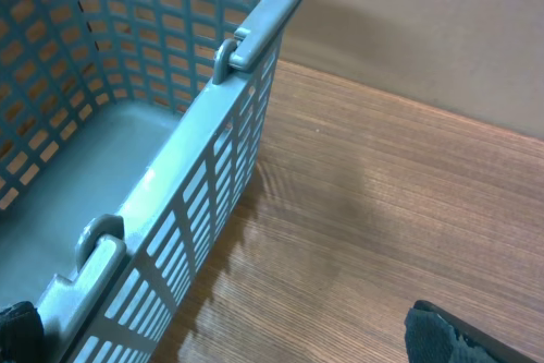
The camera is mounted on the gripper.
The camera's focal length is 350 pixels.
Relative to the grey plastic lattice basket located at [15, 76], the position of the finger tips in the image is lower.
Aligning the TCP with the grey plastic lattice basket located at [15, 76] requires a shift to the left.
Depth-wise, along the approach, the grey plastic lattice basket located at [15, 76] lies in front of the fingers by 30 cm.
